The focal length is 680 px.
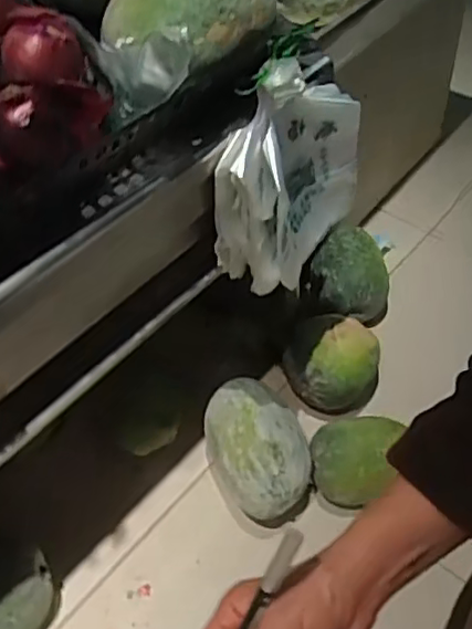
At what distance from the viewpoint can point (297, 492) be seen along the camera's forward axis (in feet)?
4.622

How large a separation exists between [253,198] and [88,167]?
271 mm

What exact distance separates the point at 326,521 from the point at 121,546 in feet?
1.473

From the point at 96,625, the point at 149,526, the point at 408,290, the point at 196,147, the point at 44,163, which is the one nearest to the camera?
the point at 44,163

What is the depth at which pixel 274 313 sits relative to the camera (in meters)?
1.876

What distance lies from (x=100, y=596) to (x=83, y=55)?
1.075 m

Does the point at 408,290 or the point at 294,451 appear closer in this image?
the point at 294,451

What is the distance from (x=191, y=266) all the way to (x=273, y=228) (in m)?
0.161

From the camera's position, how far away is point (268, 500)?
53.77 inches

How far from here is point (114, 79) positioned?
821 mm

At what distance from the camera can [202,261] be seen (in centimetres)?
116.5

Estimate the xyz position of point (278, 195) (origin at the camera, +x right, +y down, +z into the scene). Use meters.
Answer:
(0.065, -0.184, 1.028)

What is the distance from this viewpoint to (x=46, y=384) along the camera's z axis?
105.2 cm

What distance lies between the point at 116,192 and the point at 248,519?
0.843m

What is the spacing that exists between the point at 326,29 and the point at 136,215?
60.9 cm

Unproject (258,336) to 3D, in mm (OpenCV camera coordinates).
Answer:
(62, 60, 1875)

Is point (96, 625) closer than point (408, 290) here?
Yes

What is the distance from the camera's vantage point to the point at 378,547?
0.433 m

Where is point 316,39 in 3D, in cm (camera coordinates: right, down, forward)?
(14.3, -48.9, 116.5)

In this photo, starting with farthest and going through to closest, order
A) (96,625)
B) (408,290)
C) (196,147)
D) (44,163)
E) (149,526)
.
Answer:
(408,290) → (149,526) → (96,625) → (196,147) → (44,163)

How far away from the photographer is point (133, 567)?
1.464m

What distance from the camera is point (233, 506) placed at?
4.908 ft

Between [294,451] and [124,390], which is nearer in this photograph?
[294,451]
